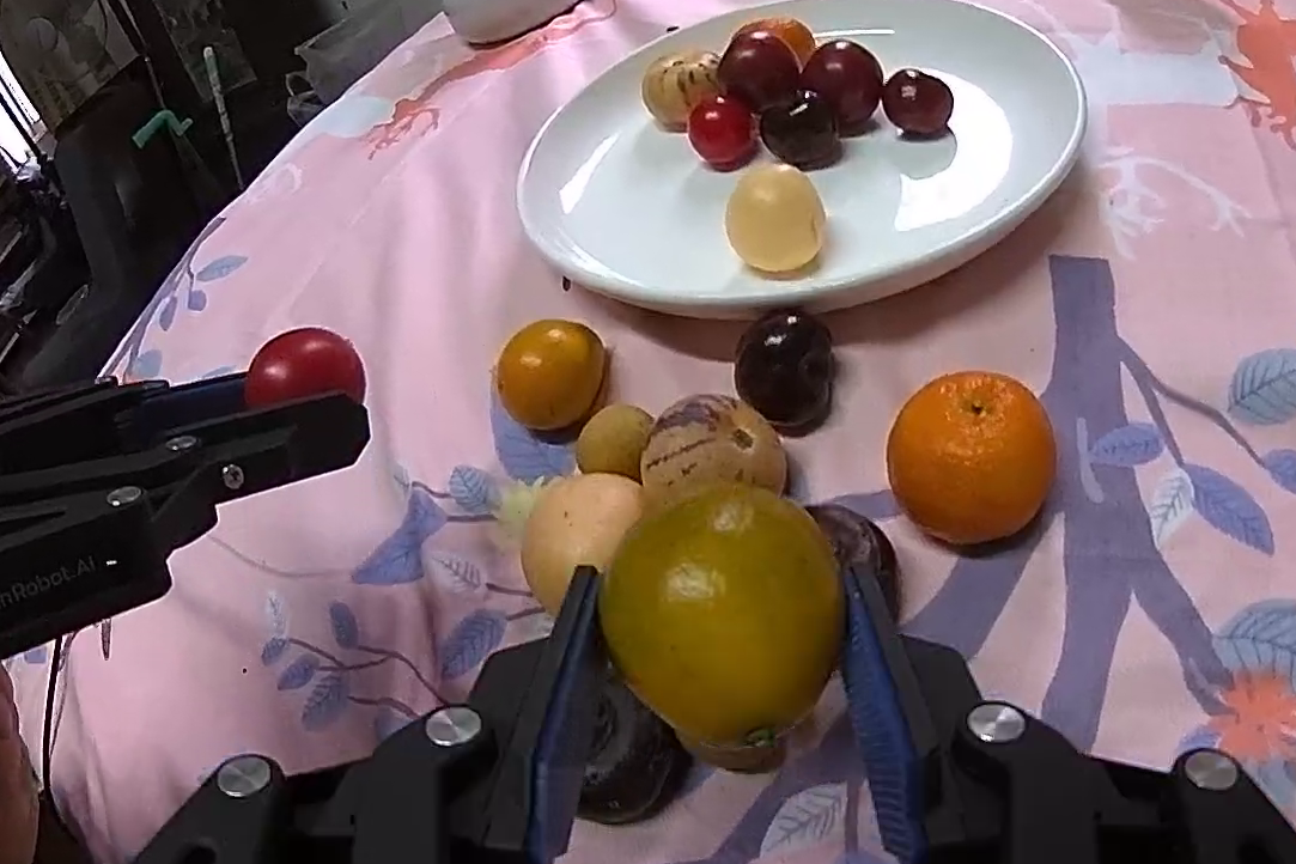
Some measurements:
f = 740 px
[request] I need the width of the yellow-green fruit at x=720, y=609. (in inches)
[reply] about 1.5 in
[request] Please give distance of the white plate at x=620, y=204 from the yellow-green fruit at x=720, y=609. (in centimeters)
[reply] about 26.7 cm
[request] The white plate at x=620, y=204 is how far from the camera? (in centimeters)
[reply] about 33.3 cm
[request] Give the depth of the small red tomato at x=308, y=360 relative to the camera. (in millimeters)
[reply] about 159 mm
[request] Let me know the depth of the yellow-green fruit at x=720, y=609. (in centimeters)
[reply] about 10.0 cm
